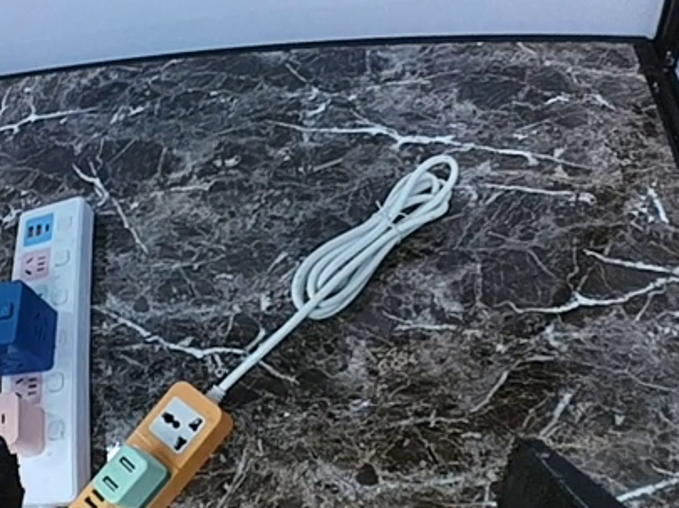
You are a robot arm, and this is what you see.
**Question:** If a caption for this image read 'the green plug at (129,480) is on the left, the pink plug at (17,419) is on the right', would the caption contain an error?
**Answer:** Yes.

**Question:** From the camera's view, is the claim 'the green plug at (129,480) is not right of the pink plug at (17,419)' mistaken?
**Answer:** Yes.

